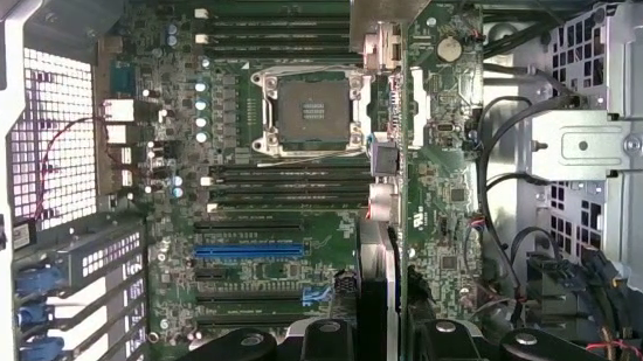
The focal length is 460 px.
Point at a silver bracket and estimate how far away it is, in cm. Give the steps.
Location: (578, 144)
Opposite edges: (590, 110), (590, 179)
Size in the image = 179 - 110 = 69 px
Real size ≈ 4.7 cm
Depth = focal length · real size / size in the image = 460 · 4.7 / 69 = 31.3 cm
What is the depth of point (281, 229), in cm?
38.7
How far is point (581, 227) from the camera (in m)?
0.351
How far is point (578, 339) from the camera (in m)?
0.325
